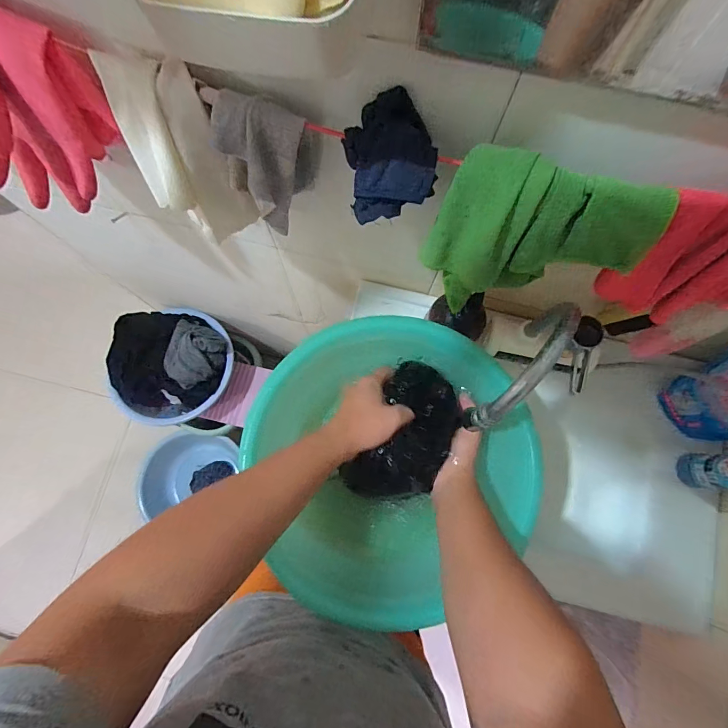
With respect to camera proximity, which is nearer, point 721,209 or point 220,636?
point 721,209

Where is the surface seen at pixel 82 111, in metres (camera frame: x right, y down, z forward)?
(-0.265, -0.236, 0.366)

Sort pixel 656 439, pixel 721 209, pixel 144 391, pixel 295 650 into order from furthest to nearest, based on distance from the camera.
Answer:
1. pixel 144 391
2. pixel 656 439
3. pixel 295 650
4. pixel 721 209

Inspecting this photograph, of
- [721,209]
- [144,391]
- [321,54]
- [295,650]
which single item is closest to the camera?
[321,54]

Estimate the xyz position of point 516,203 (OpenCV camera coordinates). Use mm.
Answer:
(118, -124, 304)

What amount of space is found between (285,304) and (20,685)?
70.6cm

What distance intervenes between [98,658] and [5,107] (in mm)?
448

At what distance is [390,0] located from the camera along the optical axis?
0.244 metres

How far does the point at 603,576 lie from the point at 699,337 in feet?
1.261

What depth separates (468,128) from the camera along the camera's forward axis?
0.315 m

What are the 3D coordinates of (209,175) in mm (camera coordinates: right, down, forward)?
(-145, -175, 362)

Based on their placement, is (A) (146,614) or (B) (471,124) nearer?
(A) (146,614)

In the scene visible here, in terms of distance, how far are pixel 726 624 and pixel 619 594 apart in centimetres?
11.8

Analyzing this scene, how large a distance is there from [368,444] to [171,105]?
35.0cm

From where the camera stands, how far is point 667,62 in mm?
1293

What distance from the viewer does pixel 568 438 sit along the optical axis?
0.653m

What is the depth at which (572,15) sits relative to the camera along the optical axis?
53.2cm

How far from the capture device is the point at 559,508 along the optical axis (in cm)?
64.2

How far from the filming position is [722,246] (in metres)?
0.304

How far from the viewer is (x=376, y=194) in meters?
0.316

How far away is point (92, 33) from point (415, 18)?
0.267m

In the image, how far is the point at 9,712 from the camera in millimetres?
170

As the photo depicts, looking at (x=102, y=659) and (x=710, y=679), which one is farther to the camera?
(x=710, y=679)
